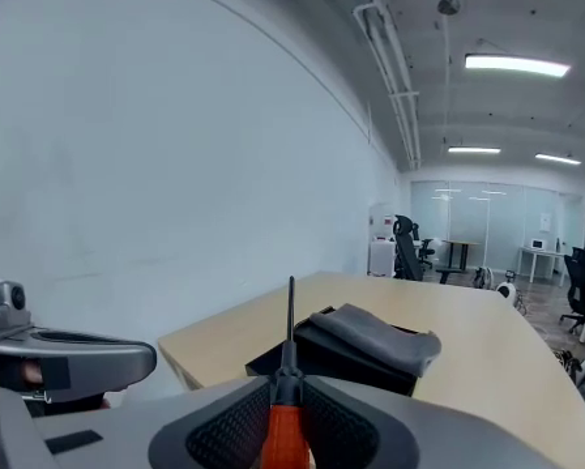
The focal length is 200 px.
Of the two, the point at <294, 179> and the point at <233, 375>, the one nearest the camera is the point at <233, 375>.
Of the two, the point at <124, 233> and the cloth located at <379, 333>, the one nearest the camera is the cloth located at <379, 333>.
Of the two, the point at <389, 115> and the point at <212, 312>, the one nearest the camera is the point at <212, 312>.
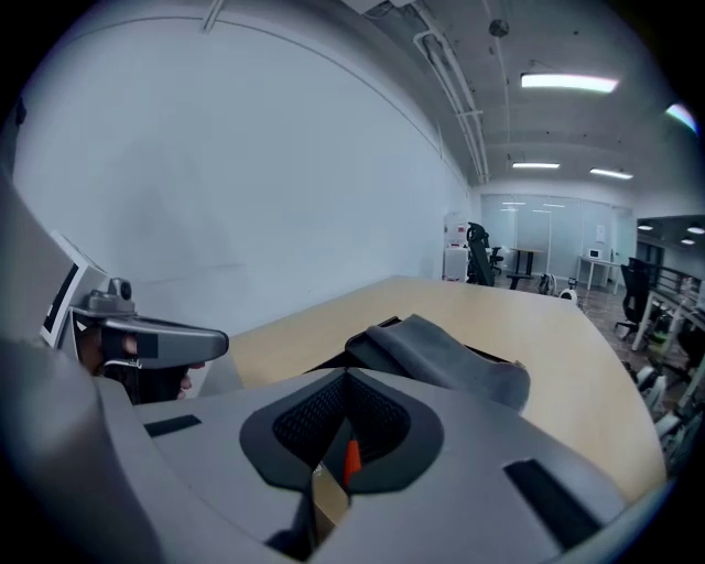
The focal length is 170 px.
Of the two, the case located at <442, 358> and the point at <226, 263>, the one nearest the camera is the case located at <442, 358>.
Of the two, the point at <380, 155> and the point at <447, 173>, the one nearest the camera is the point at <380, 155>.
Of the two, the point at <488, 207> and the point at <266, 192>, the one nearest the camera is the point at <266, 192>.
